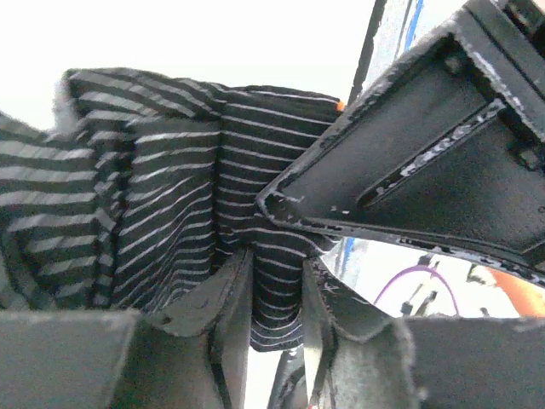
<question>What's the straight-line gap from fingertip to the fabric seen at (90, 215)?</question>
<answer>7.3 cm</answer>
